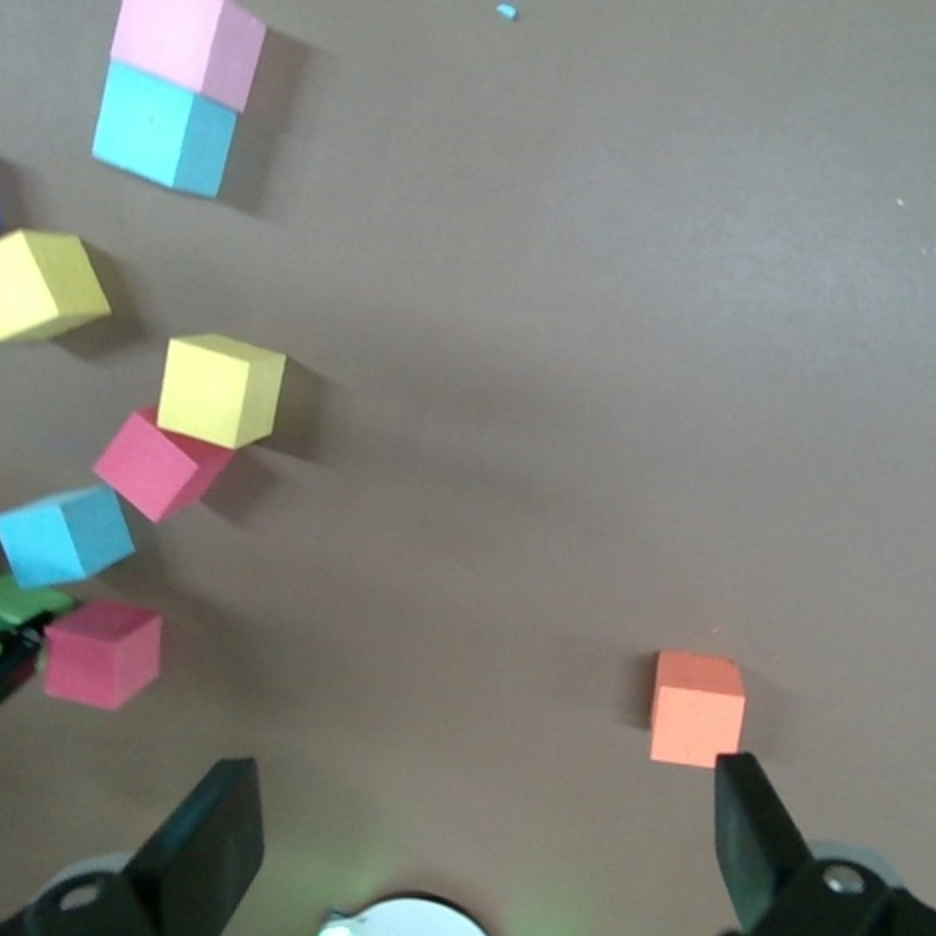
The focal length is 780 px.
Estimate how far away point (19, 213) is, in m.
0.579
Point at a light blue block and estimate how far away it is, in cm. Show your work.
Location: (161, 131)
Endpoints: (145, 176), (180, 87)
Size in the image = sqrt((180 - 145)^2 + (176 - 87)^2) = 96 px
True size ≈ 6.1 cm
Depth = focal length * true size / size in the image = 780 * 6.1 / 96 = 49.6 cm
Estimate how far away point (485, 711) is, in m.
0.634
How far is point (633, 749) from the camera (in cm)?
62.6
